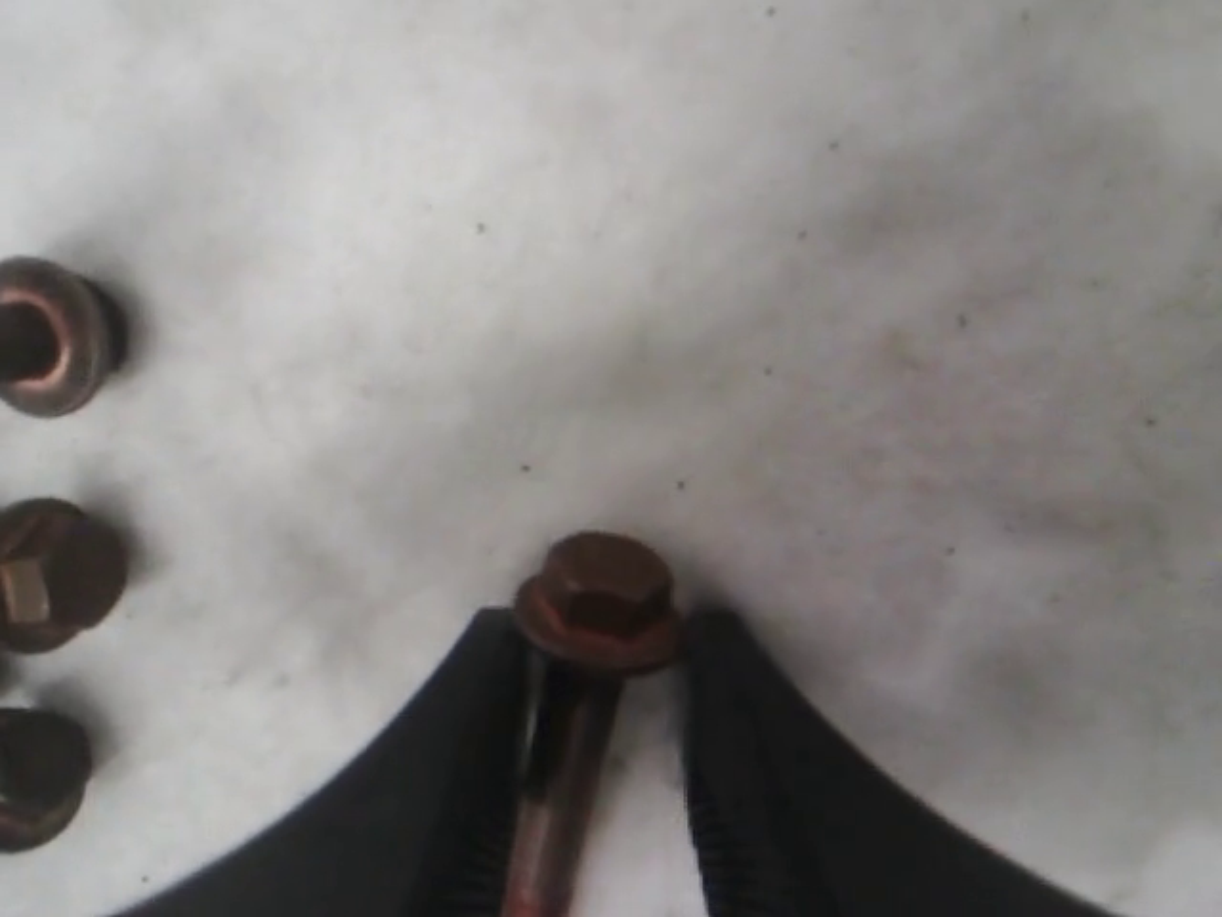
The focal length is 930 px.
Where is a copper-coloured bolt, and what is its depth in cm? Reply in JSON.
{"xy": [62, 329], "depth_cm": 11.6}
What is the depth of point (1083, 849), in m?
0.116
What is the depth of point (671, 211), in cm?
10.9
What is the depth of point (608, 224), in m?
0.110
